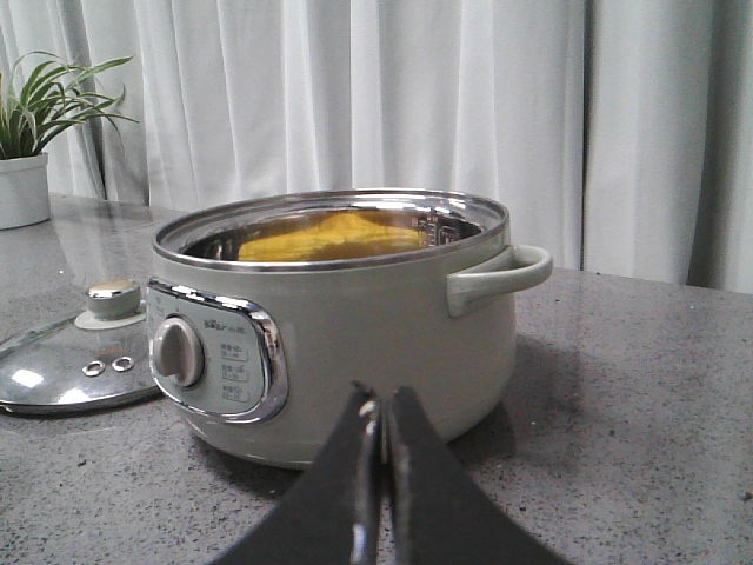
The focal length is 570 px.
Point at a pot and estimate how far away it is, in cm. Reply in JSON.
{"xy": [286, 299], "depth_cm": 29.8}
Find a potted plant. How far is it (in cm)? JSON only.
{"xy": [40, 106], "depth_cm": 117.9}
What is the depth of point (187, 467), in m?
0.364
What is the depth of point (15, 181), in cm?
110.0
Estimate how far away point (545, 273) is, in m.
0.316
